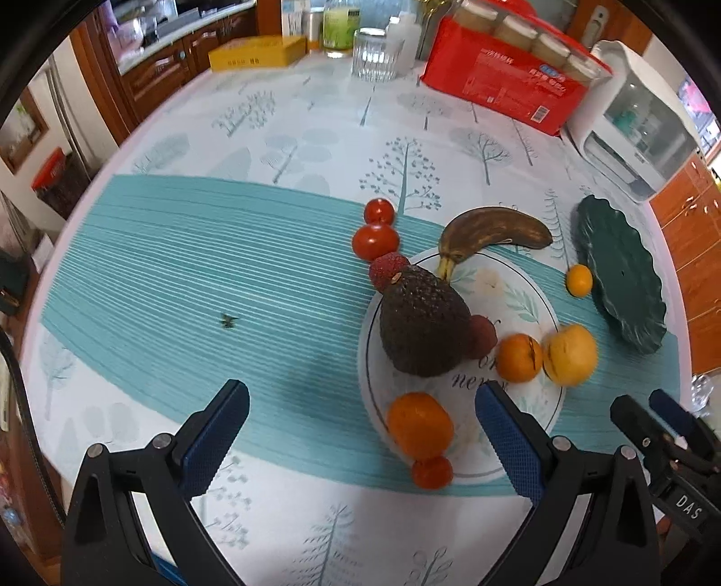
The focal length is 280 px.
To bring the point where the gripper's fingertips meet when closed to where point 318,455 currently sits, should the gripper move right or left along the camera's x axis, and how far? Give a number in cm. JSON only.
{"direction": "left", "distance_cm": 2.8}

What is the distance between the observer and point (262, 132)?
277mm

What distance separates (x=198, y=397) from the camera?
17.5cm

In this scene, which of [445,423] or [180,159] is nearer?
[445,423]

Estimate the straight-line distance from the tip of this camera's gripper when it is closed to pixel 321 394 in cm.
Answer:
6.9

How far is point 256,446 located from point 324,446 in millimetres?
49

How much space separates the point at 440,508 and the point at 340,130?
0.393 meters

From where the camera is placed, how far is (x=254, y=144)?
0.268 metres

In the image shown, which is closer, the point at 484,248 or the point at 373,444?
the point at 373,444

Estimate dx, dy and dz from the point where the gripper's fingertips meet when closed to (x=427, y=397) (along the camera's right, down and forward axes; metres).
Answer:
(0.043, 0.022, 0.031)

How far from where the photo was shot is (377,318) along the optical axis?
210 millimetres

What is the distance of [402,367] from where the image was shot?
0.167m

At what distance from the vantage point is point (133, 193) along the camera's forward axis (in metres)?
0.234

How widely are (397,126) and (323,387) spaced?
31.6 cm

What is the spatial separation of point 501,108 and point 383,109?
0.768ft

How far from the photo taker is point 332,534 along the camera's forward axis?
15.0 centimetres

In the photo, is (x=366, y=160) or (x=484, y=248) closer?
(x=484, y=248)

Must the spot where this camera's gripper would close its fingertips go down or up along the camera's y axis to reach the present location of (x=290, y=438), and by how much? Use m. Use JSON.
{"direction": "down", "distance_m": 0.058}

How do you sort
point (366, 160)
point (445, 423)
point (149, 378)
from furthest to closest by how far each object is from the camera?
point (366, 160) > point (149, 378) > point (445, 423)

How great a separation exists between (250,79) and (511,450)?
57.1cm

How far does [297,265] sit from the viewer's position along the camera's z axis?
21.9cm

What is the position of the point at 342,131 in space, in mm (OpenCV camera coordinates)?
(-19, -208, 285)

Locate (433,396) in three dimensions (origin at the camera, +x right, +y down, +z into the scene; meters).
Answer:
(0.055, 0.067, 0.193)

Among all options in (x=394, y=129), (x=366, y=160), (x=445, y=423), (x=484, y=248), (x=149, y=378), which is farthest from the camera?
(x=394, y=129)

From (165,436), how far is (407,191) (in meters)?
0.271

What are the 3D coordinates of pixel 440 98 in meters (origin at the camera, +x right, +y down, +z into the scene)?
(0.134, -0.342, 0.349)

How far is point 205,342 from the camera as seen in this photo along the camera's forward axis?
0.624 feet
